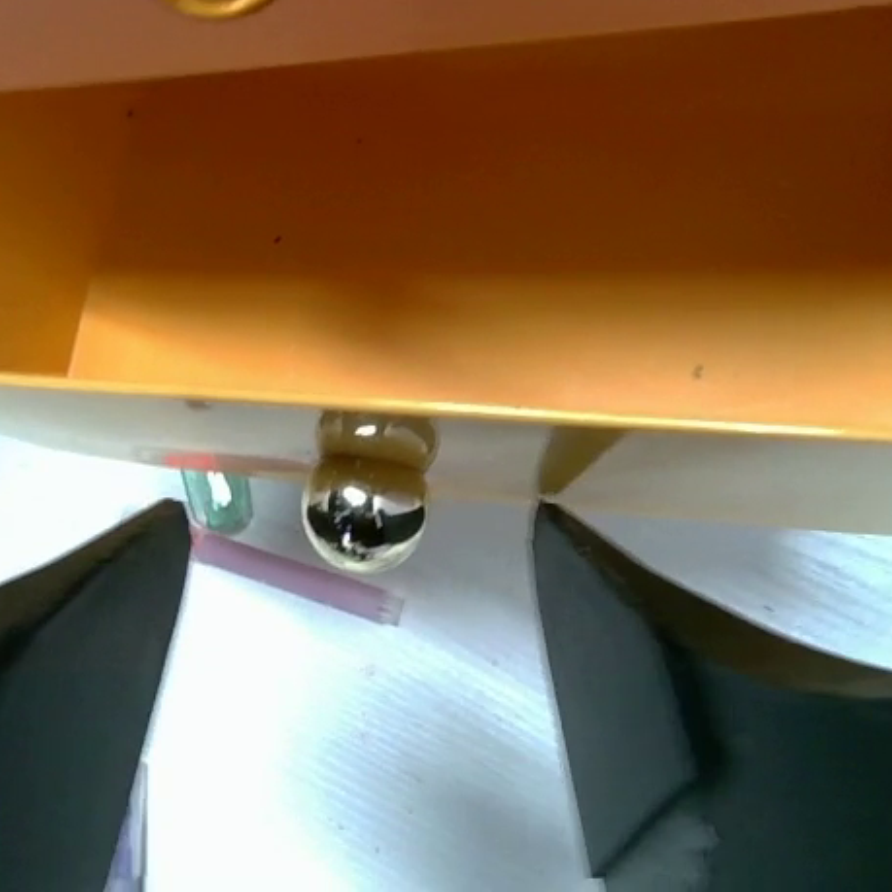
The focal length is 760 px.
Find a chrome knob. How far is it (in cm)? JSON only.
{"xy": [362, 508], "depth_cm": 13.0}
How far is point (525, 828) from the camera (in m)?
0.241
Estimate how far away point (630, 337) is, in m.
0.164
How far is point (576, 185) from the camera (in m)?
0.176
